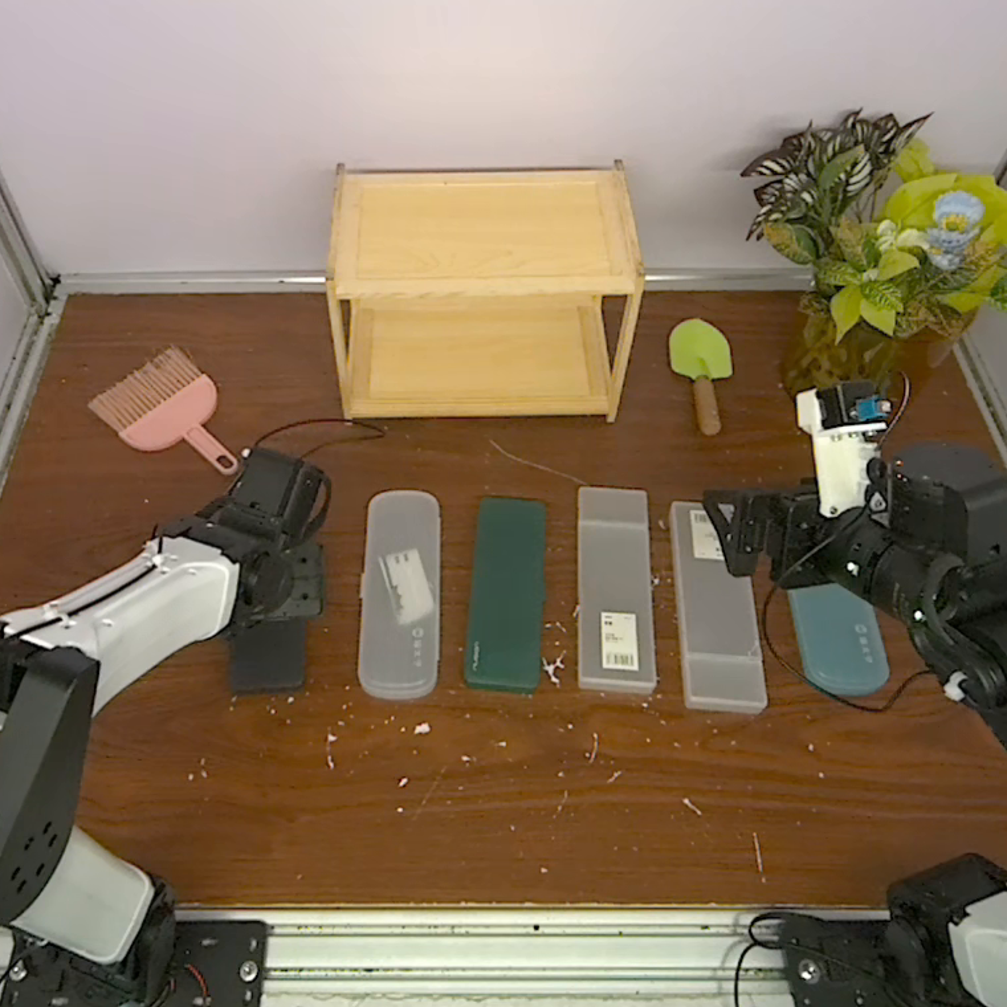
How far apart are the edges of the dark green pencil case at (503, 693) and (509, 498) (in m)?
0.199
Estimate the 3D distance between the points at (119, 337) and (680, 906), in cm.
87.3
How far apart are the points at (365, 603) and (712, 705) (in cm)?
33.7
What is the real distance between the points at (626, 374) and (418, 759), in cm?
44.1
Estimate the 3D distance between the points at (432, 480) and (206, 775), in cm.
37.2
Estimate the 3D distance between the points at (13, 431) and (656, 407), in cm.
74.6
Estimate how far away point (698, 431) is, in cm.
106.2
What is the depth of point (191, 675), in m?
0.896
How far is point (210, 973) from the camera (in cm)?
74.7
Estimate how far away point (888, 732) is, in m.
0.868
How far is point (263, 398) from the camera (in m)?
1.117
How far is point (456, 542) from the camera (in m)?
0.984
